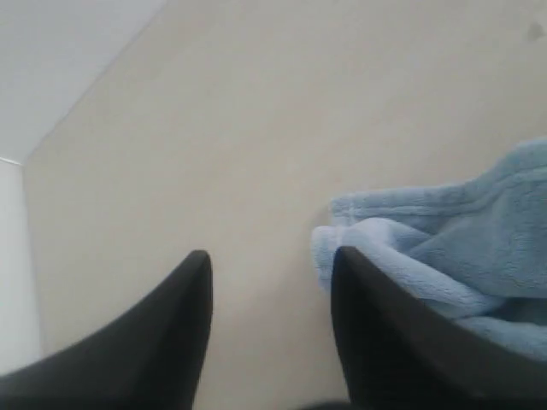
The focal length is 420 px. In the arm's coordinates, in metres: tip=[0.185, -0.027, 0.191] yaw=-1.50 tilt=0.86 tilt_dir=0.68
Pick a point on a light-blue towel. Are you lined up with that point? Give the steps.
Light-blue towel: at (461, 248)
Where the gripper would land if lowered vertically: (445, 314)
Gap right in the picture ~ 0.022 m
Gap up in the picture ~ 0.038 m
Picture right, in the arm's axes = (cos(yaw), sin(yaw)) = (cos(-1.50), sin(-1.50)) = (0.071, -0.997)
Picture up, in the arm's axes = (-sin(yaw), cos(yaw)) = (0.997, 0.071)
Move = gap right * picture right + gap up * picture up = 0.022 * (0.071, -0.997) + 0.038 * (0.997, 0.071) = (0.039, -0.019) m
New position = tip + move = (0.185, -0.027) + (0.039, -0.019) = (0.224, -0.046) m
Length of the move = sqrt(0.039**2 + (-0.019)**2) = 0.043 m
Lined up (within 0.02 m)? 0.043 >= 0.02, so no
